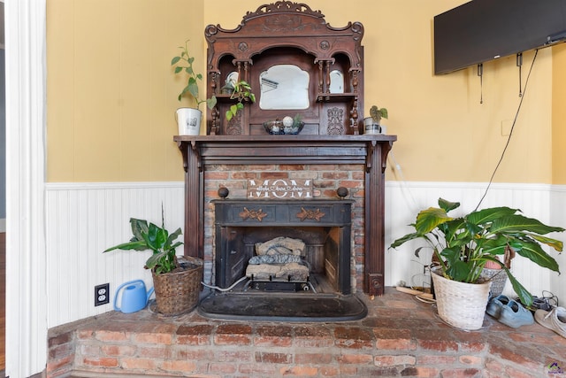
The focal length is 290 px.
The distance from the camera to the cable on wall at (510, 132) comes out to 1.8 m.
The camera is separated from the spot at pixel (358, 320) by 1.5 m.
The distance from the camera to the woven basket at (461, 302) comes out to 1.4 m.
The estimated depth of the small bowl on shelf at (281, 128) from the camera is 1.8 m.
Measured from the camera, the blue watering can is 1.5 m away.
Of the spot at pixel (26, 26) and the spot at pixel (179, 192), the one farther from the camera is the spot at pixel (179, 192).
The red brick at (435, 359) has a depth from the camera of 1.4 m.
